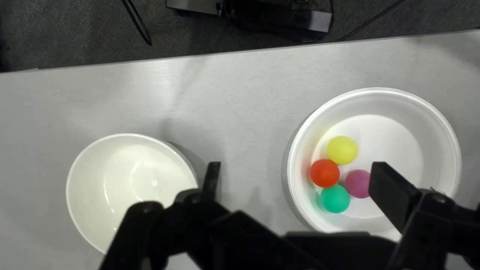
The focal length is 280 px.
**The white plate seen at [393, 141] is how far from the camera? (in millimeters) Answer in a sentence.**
The z-distance from the camera to the white plate seen at [393, 141] is 384 mm.

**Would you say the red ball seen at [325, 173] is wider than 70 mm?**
no

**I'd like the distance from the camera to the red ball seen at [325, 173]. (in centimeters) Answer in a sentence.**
Relative to the camera, the red ball seen at [325, 173] sits at a depth of 36.1 cm.

